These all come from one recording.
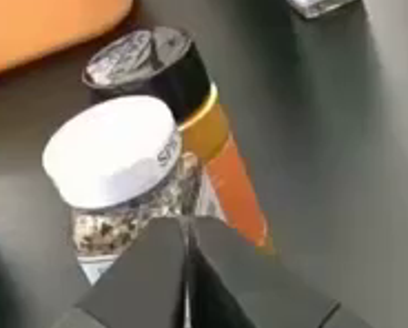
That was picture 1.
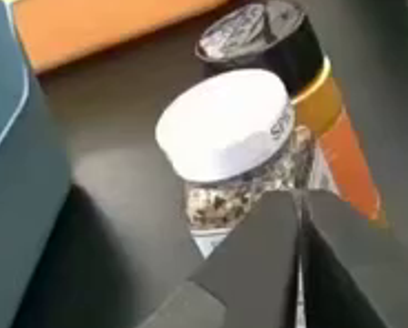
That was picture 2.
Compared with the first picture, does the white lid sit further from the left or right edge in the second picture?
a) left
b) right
a

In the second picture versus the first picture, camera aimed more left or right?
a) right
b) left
b

